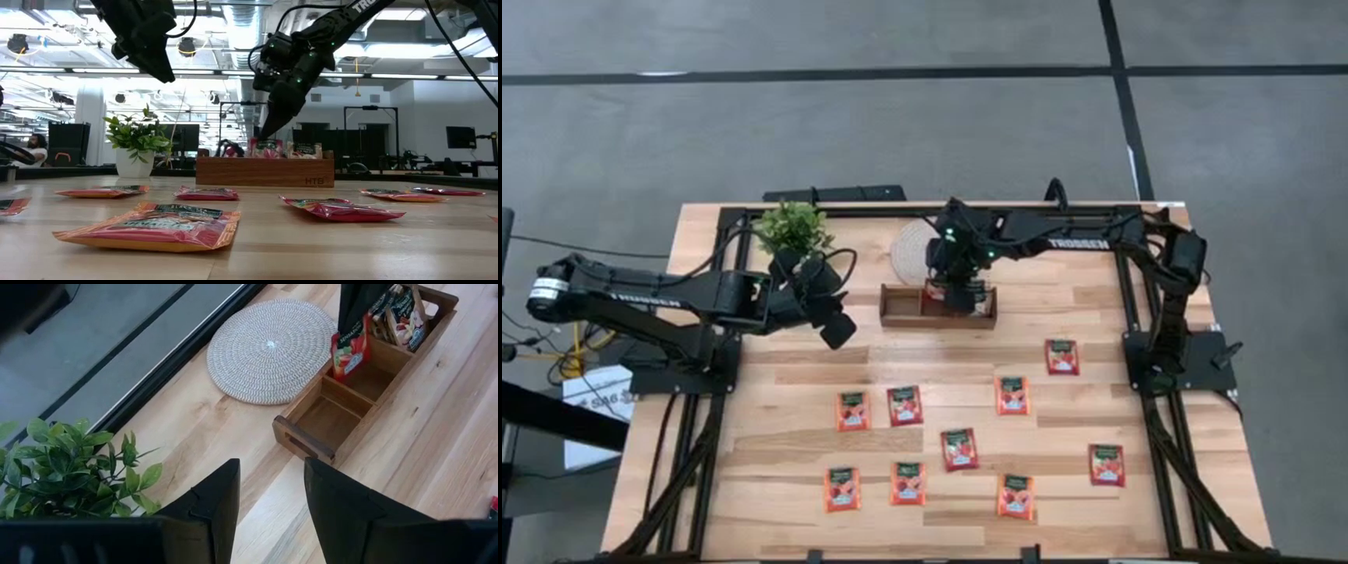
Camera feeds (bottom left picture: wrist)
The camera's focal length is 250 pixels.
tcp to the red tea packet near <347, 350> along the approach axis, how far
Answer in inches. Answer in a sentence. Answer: The approach depth from the fingertips to the red tea packet near <347, 350> is about 7.5 in.
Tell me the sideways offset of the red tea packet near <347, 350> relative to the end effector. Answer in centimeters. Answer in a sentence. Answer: The sideways correction needed to align the end effector with the red tea packet near <347, 350> is 9.6 cm to the right.
